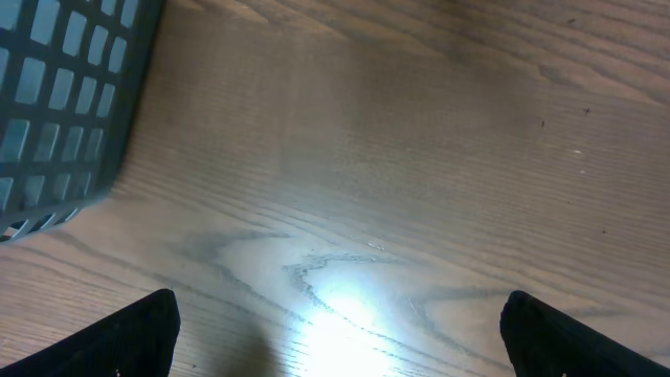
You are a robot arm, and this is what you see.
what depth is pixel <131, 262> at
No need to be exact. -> 32 cm
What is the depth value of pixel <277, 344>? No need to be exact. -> 32 cm
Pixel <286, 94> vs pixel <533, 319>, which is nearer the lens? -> Pixel <533, 319>
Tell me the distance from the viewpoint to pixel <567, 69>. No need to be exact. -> 29 cm
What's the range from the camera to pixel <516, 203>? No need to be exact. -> 30 cm
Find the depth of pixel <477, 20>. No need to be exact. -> 29 cm
